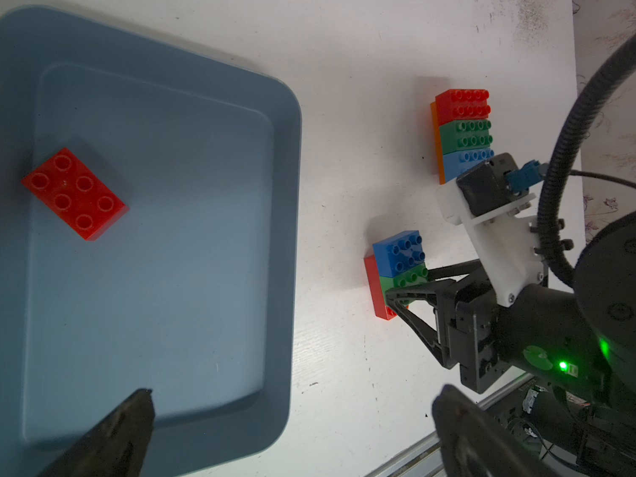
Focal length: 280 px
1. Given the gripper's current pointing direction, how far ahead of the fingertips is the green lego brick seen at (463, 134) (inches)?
10.9 in
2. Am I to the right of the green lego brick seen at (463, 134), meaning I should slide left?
no
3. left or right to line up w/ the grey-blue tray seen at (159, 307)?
left
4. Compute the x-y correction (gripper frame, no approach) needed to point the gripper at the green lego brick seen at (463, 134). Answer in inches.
7.5 in to the right, then 1.6 in up
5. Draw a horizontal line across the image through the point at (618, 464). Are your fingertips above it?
yes
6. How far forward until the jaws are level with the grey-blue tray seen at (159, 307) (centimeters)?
11.3 cm
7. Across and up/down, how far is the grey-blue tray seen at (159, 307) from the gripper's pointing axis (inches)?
4.2 in to the left, then 2.2 in down
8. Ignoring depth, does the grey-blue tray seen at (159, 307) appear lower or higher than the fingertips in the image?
higher
